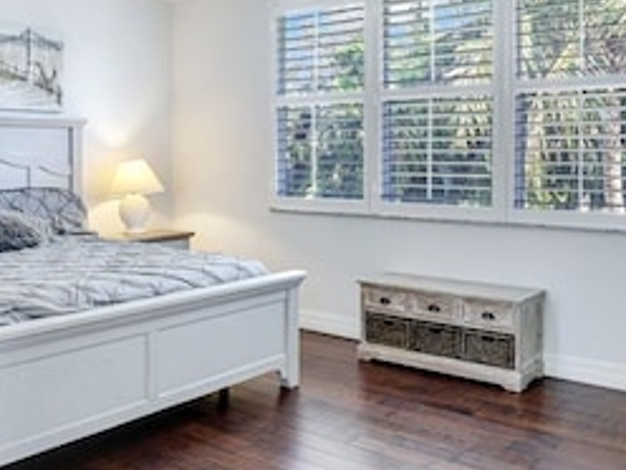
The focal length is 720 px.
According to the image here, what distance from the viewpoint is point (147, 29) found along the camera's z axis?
5429 mm

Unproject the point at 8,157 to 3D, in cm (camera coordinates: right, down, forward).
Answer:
(-199, -52, 463)

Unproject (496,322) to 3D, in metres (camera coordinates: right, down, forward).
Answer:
(0.95, 0.43, 3.80)

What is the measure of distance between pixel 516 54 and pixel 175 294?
2.28 m

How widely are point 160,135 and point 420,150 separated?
2.26 m

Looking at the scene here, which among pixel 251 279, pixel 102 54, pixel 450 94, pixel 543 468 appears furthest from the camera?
pixel 102 54

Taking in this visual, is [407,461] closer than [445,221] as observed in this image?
Yes

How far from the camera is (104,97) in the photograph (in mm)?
5198

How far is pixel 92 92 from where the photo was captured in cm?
511

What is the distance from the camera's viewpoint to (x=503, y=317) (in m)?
3.77

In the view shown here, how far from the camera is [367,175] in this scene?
4.60 metres

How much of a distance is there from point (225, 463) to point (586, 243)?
2.16 m

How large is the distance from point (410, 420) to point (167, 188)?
3.13m

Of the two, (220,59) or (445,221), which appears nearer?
(445,221)

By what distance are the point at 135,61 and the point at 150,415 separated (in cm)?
302

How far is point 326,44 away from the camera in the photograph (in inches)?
186

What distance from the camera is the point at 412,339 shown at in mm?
4114

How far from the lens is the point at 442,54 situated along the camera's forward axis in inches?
165

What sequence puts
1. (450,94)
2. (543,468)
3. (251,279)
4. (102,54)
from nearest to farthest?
(543,468), (251,279), (450,94), (102,54)

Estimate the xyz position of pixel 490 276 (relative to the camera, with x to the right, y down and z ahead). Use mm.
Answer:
(1014, 219, 4148)

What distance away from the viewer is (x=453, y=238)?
428 centimetres

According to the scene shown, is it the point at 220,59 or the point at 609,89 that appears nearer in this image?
the point at 609,89

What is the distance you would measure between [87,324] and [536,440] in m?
1.91
